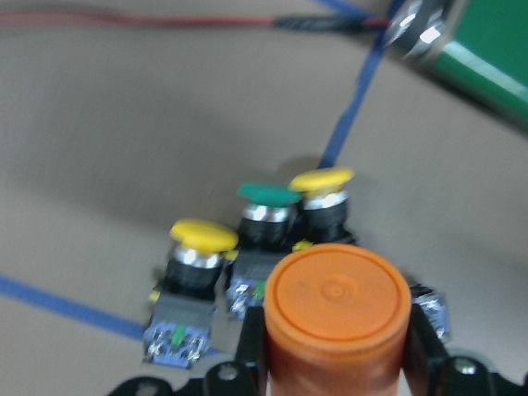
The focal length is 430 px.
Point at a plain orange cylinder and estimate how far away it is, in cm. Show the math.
Location: (337, 303)
Edges: (265, 319), (408, 319)
Size in the image = 408 - 265 = 143 px
Actual size: about 4.5 cm
Depth = focal length * actual size / size in the image = 430 * 4.5 / 143 = 13.5 cm
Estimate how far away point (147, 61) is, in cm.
27.8
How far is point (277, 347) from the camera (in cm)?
13.4
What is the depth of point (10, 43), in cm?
26.2
